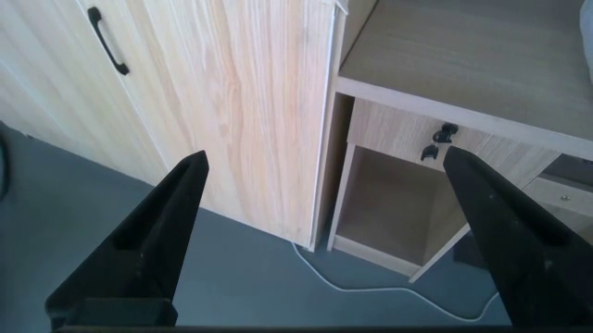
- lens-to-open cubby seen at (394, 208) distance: 925 millimeters
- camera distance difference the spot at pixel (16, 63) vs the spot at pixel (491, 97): 322 millimeters
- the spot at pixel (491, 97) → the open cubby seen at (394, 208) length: 563 millimeters
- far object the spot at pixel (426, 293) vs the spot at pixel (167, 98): The spot at pixel (426, 293)
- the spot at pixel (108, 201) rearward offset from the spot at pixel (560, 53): 675 millimeters
